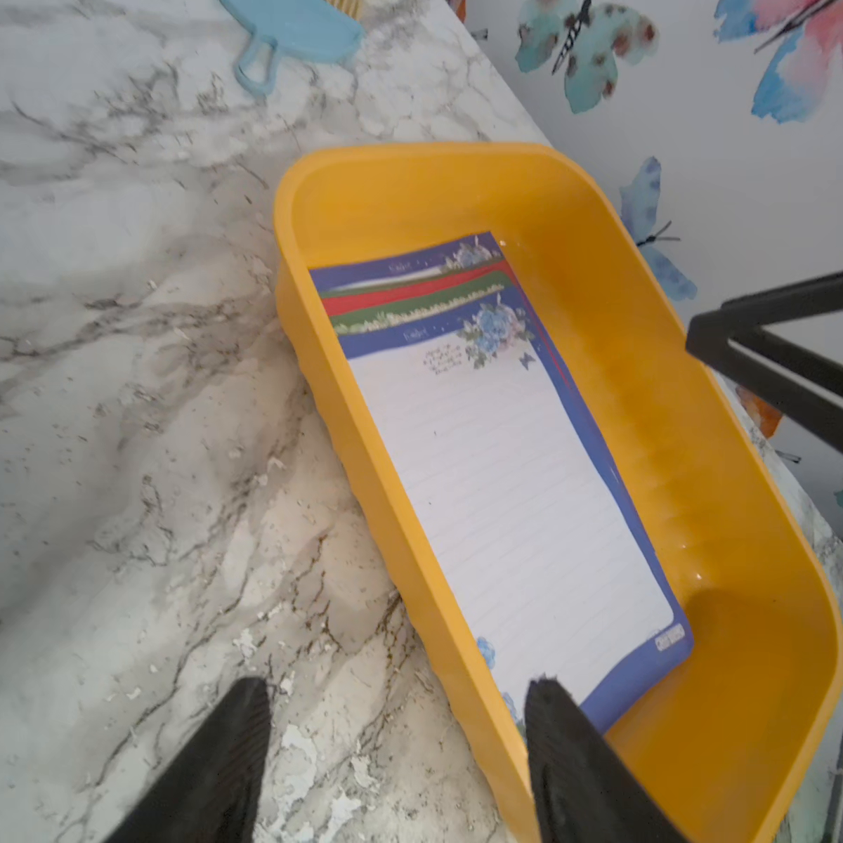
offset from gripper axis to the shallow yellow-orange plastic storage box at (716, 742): right: 17 cm; down: 16 cm
